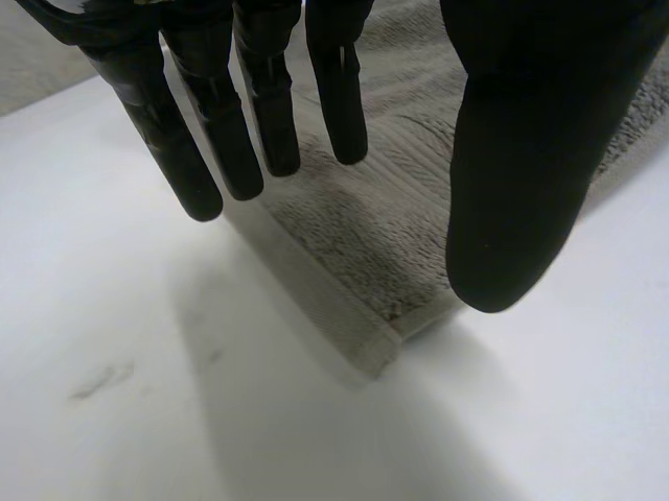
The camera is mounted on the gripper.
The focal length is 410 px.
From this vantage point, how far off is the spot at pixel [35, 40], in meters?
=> Approximately 0.532 m.
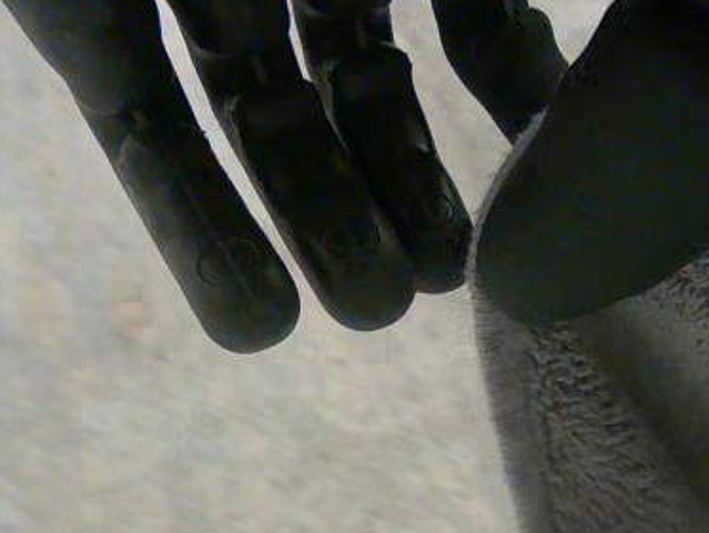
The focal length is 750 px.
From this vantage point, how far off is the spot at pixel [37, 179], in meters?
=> Approximately 0.551 m.
